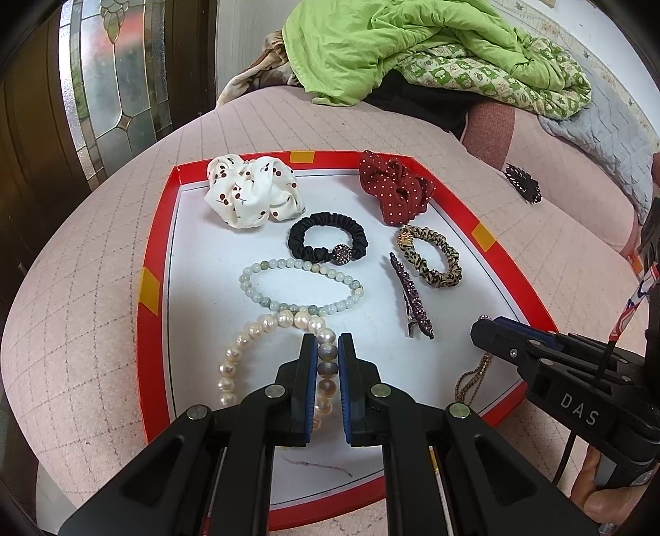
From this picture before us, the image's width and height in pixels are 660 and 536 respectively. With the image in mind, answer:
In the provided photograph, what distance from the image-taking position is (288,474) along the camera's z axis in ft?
0.305

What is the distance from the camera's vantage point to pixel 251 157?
0.209 meters

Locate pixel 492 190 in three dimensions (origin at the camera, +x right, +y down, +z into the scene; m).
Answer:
(0.279, -0.145, 0.348)

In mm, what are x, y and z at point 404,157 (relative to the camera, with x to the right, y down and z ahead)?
(90, -139, 268)

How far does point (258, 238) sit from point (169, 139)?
0.314 m

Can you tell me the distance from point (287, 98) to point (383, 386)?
55.1 centimetres

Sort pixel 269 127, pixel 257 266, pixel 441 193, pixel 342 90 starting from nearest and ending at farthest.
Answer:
pixel 257 266 → pixel 441 193 → pixel 269 127 → pixel 342 90

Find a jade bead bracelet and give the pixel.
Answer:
(301, 287)

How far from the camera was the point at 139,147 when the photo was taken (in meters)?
0.537

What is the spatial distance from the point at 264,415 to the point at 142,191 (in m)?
0.271

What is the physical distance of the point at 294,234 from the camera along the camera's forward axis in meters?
0.177

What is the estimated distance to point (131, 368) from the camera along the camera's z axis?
4.30 inches

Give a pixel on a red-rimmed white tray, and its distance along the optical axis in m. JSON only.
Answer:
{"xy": [159, 248], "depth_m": 0.144}

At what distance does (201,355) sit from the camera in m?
0.122

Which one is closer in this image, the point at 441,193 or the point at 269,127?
the point at 441,193

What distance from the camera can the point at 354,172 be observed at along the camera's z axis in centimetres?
26.2

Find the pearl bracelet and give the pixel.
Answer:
[231,363]

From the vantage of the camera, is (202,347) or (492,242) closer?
(202,347)

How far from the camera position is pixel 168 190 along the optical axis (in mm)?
175

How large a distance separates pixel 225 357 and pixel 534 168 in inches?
28.16
